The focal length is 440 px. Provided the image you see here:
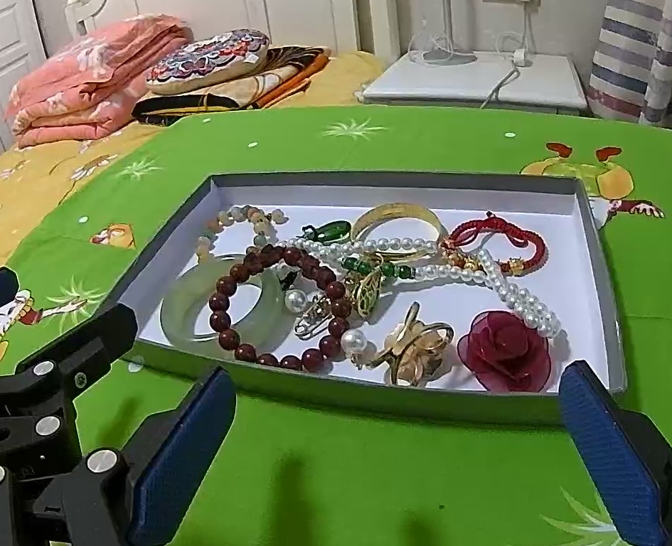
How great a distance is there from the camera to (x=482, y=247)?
0.273m

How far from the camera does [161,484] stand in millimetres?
76

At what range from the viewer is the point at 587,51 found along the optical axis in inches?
40.40

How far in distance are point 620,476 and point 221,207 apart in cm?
34.4

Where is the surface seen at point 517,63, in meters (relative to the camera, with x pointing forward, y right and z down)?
(1.001, 0.469, -0.560)

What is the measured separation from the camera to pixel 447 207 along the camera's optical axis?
0.309 meters

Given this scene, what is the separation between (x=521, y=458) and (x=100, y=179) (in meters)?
0.531

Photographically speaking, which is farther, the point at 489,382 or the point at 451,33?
the point at 451,33

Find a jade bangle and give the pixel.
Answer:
(193,314)

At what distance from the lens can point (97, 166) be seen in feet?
3.275

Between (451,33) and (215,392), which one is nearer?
(215,392)

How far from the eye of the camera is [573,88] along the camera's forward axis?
0.857 meters

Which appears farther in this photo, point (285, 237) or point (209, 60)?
point (209, 60)

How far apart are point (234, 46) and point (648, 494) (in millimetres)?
1244

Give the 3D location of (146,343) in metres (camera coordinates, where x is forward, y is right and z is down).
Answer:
(0.227, -0.107, 0.040)

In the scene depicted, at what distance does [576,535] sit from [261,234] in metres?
0.265

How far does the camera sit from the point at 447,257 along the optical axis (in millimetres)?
268

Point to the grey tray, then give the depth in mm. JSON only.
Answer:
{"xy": [396, 399], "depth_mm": 187}

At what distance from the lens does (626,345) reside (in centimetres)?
19.6
